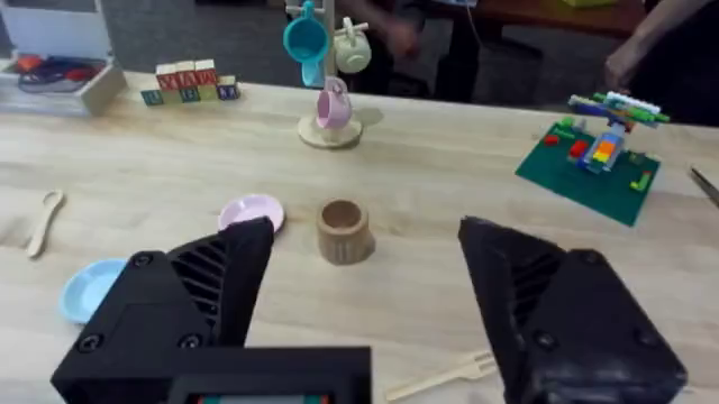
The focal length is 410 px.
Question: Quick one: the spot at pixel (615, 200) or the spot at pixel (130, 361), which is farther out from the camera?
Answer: the spot at pixel (615, 200)

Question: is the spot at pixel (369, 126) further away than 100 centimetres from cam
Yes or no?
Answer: no

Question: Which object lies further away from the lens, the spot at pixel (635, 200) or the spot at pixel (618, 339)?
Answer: the spot at pixel (635, 200)

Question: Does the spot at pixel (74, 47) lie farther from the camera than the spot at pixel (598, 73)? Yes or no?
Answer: no

